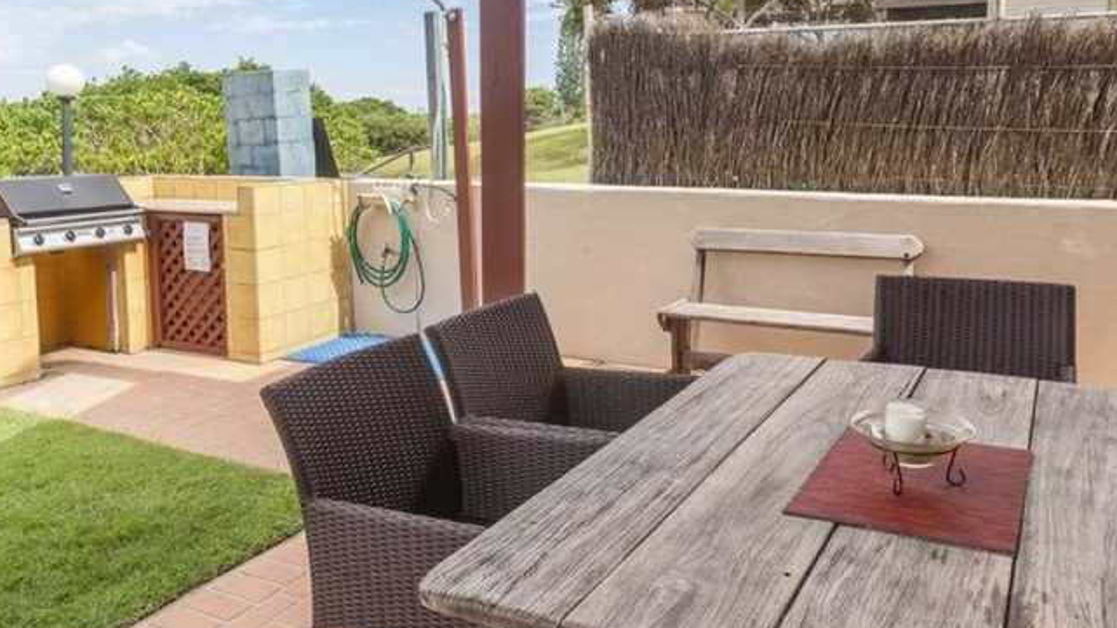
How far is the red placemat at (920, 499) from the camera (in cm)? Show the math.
Edge pixels: (792, 495), (1020, 535)
True span ≈ 37.1 cm
Span in the image = sqrt((1020 - 792)^2 + (535 - 495)^2) = 231 px
Focal length ≈ 990 px
Depth = focal length * true span / span in the image = 990 * 37.1 / 231 = 159.0 cm
